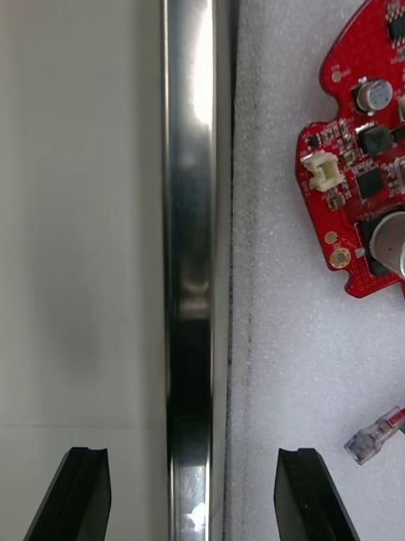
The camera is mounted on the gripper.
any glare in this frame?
Yes, there are bright reflections on the shiny metal strip.
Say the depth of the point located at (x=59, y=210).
I'd estimate 11.0cm.
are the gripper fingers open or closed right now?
Open, nothing between them
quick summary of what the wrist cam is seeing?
Two black gripper fingers over a shiny metal strip, with a plain pale surface on the left and white foam on the right holding part of a red circuit board and a clear plug on a red cable.
